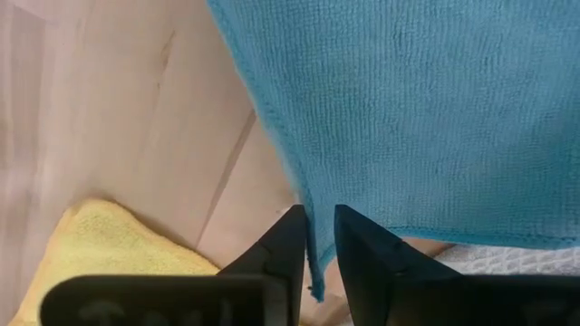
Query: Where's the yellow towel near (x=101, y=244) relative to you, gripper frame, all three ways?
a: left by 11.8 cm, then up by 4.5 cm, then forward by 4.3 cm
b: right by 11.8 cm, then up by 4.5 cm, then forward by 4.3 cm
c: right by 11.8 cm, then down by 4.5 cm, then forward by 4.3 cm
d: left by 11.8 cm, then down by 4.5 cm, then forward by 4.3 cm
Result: d
